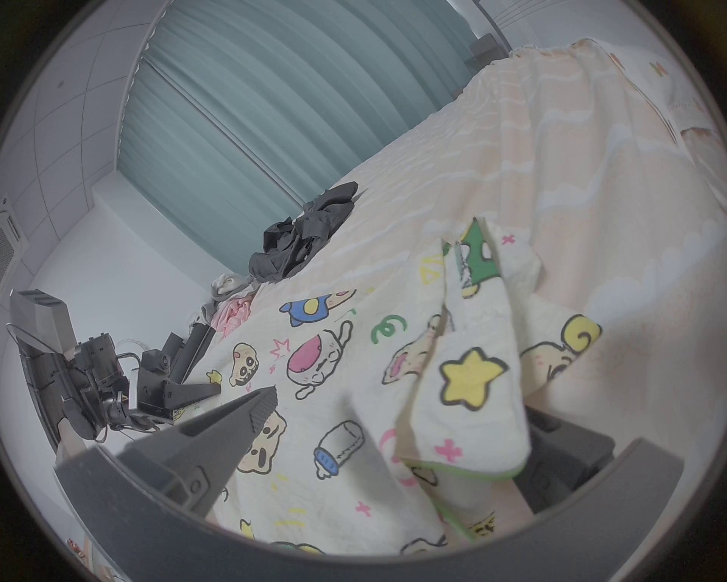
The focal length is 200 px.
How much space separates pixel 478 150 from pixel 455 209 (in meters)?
0.145

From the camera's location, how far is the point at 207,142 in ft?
3.659

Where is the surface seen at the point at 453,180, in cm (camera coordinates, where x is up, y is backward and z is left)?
(14.7, -22.4, -12.0)

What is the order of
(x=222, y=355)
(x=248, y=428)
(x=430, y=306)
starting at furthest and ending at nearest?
(x=222, y=355) > (x=430, y=306) > (x=248, y=428)

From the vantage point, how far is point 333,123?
104.3 cm

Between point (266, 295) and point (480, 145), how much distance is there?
1.964ft

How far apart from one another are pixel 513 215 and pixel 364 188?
49.8 cm

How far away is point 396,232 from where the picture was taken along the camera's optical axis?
24.6 centimetres

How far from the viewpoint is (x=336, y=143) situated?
1.142 metres

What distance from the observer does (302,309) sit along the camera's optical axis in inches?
6.11

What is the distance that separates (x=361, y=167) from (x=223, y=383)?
1042 mm

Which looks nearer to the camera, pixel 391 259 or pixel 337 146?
pixel 391 259

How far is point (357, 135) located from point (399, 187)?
44.29 inches

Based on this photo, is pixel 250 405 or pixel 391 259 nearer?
pixel 250 405

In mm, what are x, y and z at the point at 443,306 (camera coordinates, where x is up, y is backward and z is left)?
(-7, -86, -37)

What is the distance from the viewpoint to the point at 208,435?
0.042 m

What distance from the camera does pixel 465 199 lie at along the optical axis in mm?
183

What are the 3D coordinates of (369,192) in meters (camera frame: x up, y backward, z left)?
(0.256, -0.473, -0.017)

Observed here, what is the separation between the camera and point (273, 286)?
1.777 feet

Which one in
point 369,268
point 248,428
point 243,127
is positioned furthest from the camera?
point 243,127

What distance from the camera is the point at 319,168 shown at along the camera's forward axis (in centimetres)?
129.4

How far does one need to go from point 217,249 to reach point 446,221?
2.721m

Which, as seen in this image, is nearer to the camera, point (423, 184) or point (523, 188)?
point (523, 188)
